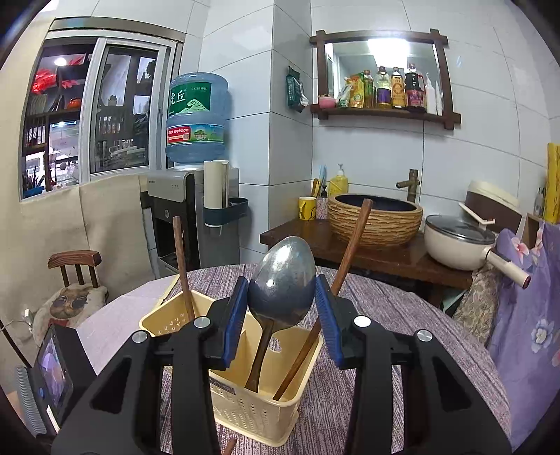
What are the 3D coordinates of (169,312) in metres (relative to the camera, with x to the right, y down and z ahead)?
(-0.105, 0.081, 0.173)

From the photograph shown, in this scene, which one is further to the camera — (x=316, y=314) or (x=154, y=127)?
(x=154, y=127)

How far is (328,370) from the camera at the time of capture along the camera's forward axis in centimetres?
25.7

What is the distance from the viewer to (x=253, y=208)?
0.90m

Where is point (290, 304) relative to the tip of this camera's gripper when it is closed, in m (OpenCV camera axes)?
(0.004, 0.008, -0.013)

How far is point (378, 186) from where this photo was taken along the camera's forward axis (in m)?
0.97

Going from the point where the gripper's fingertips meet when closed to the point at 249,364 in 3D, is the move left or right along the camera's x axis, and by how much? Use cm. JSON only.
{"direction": "left", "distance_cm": 3.3}

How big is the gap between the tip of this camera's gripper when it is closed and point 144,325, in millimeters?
128

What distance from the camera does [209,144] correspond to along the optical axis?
0.76m

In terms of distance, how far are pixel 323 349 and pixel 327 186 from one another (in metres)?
0.88

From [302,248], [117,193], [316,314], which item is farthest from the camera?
[117,193]

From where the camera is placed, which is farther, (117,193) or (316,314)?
(117,193)

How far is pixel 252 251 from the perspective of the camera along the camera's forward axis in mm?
968

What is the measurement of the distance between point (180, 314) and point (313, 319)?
0.26m

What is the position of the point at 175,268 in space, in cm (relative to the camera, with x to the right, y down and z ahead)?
(-45.2, 18.3, 84.0)

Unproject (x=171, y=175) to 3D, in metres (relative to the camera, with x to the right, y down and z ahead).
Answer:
(-0.404, -0.187, 0.709)

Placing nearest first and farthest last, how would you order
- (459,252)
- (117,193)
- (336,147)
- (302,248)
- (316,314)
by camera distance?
(302,248) < (316,314) < (459,252) < (117,193) < (336,147)

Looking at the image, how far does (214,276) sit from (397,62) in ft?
4.03

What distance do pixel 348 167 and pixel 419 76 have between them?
23.89 inches

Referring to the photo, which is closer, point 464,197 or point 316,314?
point 316,314

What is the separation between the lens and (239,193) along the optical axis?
0.92m

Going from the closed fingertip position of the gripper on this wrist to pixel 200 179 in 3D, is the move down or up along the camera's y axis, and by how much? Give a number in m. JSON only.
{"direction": "up", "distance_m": 0.202}

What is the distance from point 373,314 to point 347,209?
378mm

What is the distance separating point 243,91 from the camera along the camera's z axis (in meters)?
0.79

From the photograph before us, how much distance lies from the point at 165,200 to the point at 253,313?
2.621 feet

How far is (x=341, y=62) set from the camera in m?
0.88

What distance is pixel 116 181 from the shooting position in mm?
707
